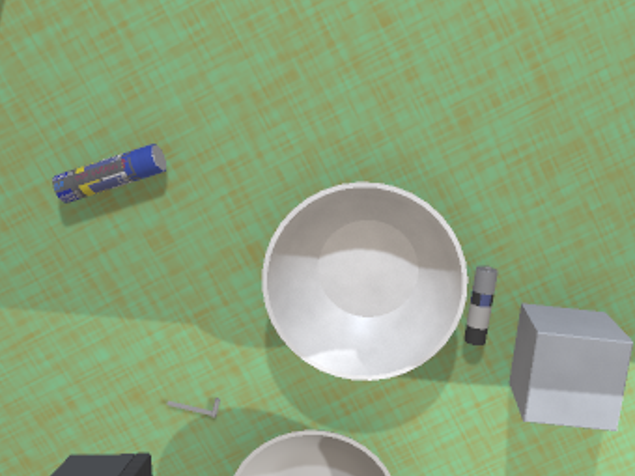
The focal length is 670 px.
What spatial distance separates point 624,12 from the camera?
38.3cm

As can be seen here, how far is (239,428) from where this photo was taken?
0.471m

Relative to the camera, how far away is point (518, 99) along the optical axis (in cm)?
40.2

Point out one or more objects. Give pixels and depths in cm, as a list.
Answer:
- bowl (365, 280): 43.4 cm
- hex key (197, 409): 46.9 cm
- battery (480, 305): 41.7 cm
- cube (570, 366): 37.5 cm

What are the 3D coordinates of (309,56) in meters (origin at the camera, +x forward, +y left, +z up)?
(0.414, 0.004, 0.112)

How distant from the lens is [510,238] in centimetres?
42.0

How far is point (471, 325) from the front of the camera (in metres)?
0.423

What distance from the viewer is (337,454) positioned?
46.2cm

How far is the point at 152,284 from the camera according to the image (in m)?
0.457

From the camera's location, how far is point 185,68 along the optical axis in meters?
0.425

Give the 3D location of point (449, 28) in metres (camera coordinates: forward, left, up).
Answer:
(0.399, -0.080, 0.128)
